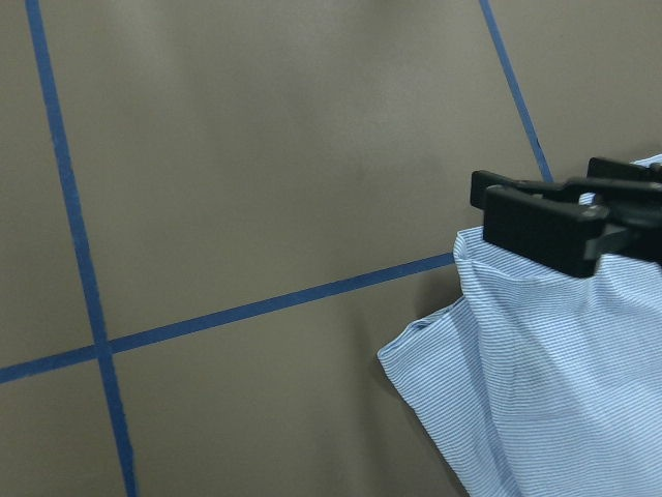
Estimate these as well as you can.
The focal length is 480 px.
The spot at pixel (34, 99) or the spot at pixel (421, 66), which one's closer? The spot at pixel (34, 99).
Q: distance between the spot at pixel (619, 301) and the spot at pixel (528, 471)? 164 mm.
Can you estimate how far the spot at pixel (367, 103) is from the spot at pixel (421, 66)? 66 mm.
